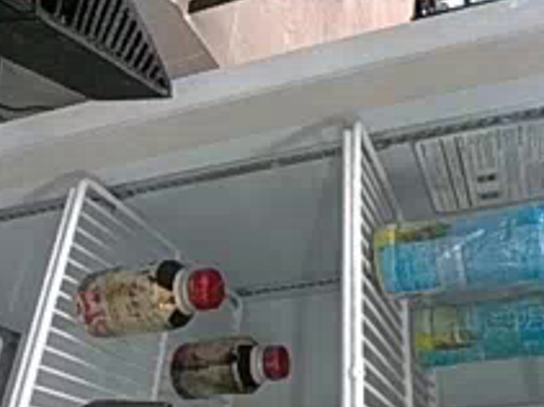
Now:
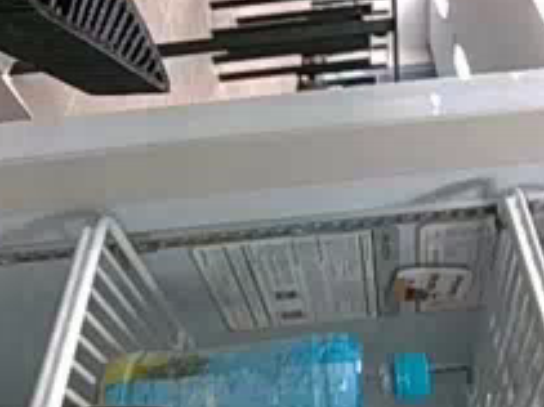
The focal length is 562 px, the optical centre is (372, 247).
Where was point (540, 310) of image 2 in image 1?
out of view
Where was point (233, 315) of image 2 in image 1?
[440, 199]
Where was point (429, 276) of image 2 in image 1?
out of view
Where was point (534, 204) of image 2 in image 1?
out of view
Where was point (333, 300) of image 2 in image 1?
[526, 180]
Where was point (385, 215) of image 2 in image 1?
out of view
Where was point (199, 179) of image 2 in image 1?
[429, 83]
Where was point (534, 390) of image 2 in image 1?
out of view
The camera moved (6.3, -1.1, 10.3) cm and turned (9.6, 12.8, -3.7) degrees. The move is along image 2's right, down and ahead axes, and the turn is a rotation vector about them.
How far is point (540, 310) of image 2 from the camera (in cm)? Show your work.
Same point in image 1: out of view, so can't triangulate
Depth ~ 32.2 cm
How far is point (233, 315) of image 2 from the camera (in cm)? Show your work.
Same point in image 1: (440, 199)
Lens distortion: small
With the camera's turn undone = (440, 199) rotated by (-9.6, -12.8, 3.7) degrees = (314, 294)
Shift in x = 314 - 233 = 81 px
Pixels from centre = 314 - 372 = -58 px
Depth = (focal length * move right - pixels from centre * move ahead) / shift = (562 * 6.3 - (-58) * 10.3) / 81 = (3540.6 - (-597.4)) / 81 = 4138 / 81 = 51.1 cm
